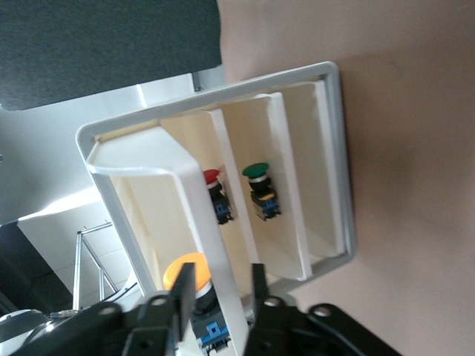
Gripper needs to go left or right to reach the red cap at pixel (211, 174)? Confirmed: left.
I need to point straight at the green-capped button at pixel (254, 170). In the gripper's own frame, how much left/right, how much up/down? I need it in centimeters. The gripper should go 3 cm to the right and 6 cm up.
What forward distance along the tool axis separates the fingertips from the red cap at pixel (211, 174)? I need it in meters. The red cap at pixel (211, 174): 0.24 m.
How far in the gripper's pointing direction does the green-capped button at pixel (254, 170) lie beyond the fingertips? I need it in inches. The green-capped button at pixel (254, 170): 10 in.
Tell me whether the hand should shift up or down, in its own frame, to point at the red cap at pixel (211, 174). For pointing at the red cap at pixel (211, 174), the required vertical shift in the gripper frame is up.
